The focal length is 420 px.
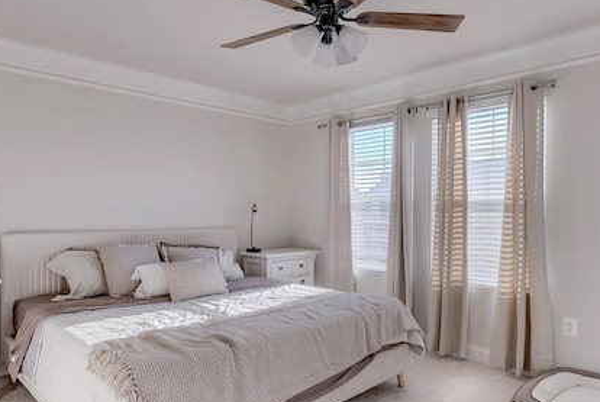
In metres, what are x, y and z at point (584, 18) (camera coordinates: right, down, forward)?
(1.80, -1.15, 2.82)

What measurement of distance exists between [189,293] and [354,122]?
251 cm

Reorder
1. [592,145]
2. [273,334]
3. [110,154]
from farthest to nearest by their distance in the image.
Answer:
[110,154] → [592,145] → [273,334]

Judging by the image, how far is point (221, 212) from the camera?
14.8ft

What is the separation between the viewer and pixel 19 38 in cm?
306

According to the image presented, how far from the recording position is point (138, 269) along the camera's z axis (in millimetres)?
3102

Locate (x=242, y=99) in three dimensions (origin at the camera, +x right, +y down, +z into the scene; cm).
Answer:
(-62, -108, 467)

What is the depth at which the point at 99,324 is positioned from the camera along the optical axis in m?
2.25

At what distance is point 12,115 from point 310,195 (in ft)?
9.55

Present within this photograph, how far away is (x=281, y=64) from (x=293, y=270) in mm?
2068

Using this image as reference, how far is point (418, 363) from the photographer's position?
11.4 feet

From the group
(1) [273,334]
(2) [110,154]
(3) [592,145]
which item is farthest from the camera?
(2) [110,154]

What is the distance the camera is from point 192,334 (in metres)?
2.08

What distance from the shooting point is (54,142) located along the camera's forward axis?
11.1ft

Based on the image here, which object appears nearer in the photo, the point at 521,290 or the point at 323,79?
the point at 521,290

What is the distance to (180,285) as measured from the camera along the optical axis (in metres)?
3.00

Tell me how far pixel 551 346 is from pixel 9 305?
3.97 m

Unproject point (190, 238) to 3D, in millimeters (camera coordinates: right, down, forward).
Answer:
(-1063, 373, 4079)

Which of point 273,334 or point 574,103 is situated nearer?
point 273,334

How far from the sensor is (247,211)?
4.76 metres

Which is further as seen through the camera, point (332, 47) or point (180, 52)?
point (180, 52)

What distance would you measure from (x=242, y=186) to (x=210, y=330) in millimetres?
2705

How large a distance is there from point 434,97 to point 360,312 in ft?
7.24
